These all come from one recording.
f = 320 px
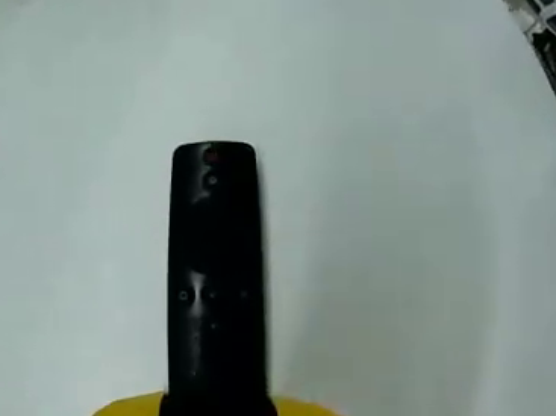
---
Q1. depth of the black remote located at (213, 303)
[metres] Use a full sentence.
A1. From where the picture was taken, the black remote located at (213, 303) is about 0.111 m away.

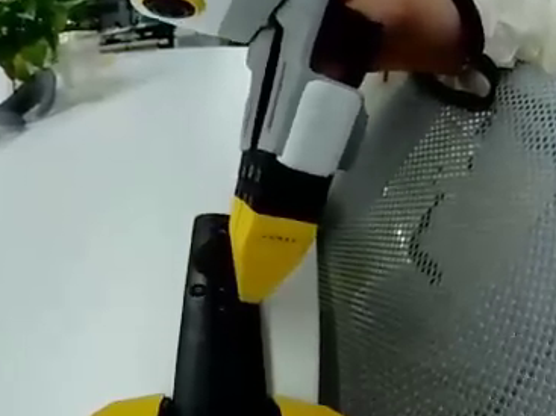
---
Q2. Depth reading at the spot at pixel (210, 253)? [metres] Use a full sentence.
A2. Seen from the camera, the spot at pixel (210, 253) lies at a depth of 0.163 m.

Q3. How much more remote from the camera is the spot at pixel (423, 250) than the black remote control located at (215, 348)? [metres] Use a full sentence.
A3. How much farther the spot at pixel (423, 250) is than the black remote control located at (215, 348) from the camera: 0.044 m.

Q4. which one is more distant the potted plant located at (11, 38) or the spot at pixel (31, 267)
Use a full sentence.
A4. Of the potted plant located at (11, 38) and the spot at pixel (31, 267), the camera is farther from the potted plant located at (11, 38).

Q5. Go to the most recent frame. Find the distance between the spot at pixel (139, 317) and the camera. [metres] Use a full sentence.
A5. The distance from the camera to the spot at pixel (139, 317) is 0.147 m.

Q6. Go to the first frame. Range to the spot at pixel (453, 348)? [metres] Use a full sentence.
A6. The spot at pixel (453, 348) lies at roughly 0.137 m from the camera.

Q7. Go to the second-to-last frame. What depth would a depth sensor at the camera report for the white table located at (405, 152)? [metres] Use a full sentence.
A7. Looking through the camera, the white table located at (405, 152) is about 0.170 m away.

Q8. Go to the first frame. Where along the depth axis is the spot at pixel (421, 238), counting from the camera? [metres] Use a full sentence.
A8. The range from the camera to the spot at pixel (421, 238) is 0.154 m.

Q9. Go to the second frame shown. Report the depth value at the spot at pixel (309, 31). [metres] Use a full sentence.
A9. In camera coordinates, the spot at pixel (309, 31) has a depth of 0.092 m.

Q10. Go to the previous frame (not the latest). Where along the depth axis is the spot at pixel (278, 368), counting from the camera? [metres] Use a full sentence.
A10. Measured from the camera, the spot at pixel (278, 368) is 0.125 m away.

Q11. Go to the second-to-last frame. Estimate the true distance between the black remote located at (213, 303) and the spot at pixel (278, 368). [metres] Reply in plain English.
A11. Straight-line distance, the black remote located at (213, 303) to the spot at pixel (278, 368): 0.044 m.

